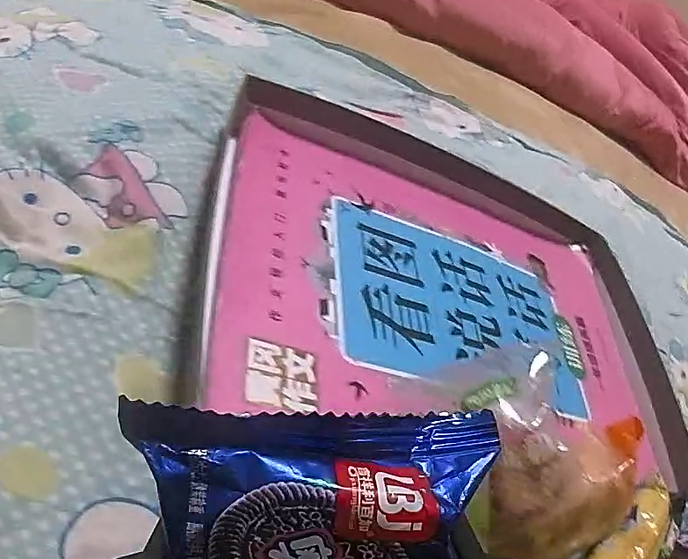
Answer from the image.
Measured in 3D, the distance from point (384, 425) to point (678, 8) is 3157 mm.
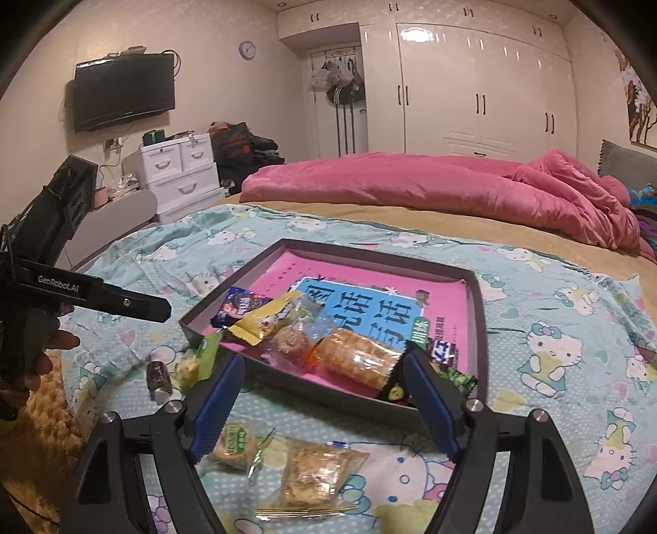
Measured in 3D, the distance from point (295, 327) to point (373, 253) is 191 mm.
